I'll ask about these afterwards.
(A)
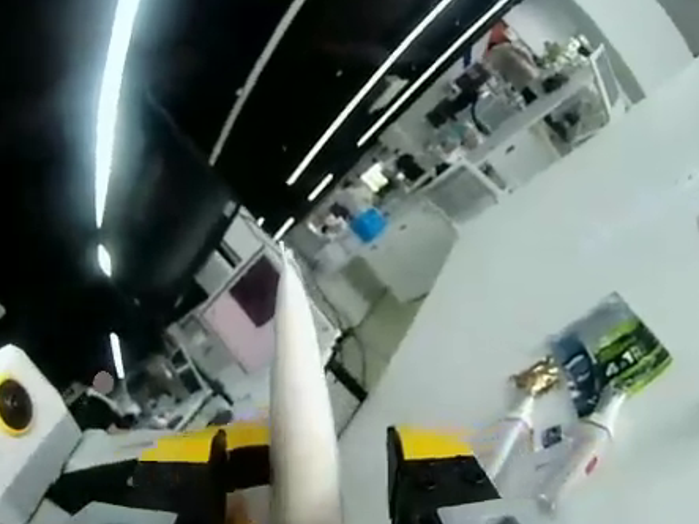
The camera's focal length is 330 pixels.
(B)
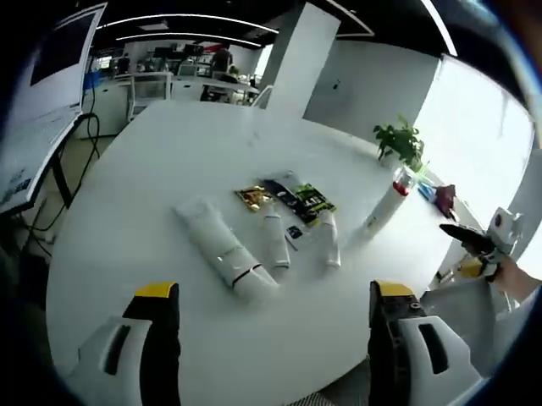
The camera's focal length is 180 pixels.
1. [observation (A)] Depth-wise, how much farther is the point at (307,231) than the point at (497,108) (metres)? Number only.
1.73
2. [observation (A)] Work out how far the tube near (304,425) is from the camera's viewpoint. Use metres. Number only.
0.10
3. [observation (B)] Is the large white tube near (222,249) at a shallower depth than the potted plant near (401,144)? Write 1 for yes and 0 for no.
1
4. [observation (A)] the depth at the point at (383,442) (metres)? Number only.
0.47
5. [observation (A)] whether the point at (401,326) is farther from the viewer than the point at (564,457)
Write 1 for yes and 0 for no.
1
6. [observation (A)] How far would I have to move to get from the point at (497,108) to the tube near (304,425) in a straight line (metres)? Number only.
4.56
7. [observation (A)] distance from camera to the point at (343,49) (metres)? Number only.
3.61
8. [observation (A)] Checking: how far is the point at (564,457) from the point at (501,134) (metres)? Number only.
2.83
